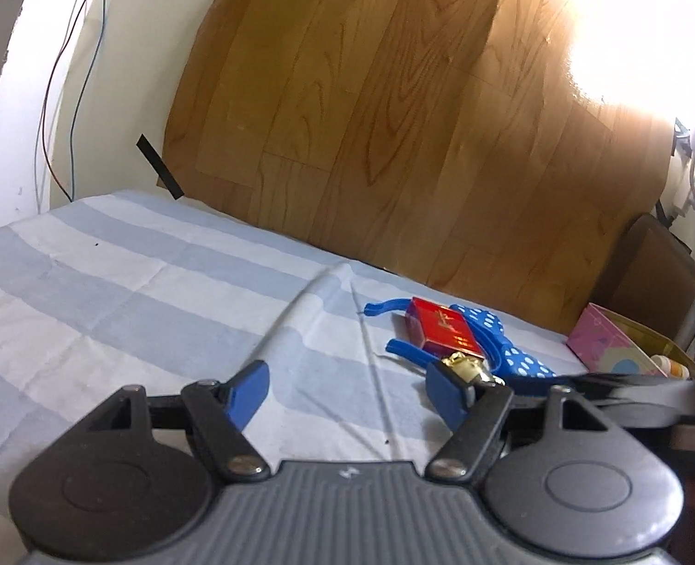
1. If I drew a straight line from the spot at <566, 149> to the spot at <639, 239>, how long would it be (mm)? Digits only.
222
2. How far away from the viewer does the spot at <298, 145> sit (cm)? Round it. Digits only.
38
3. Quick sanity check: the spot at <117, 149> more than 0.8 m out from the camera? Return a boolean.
False
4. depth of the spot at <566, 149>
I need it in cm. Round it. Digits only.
37
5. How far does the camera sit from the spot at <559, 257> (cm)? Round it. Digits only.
45
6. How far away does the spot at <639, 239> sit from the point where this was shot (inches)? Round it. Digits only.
16
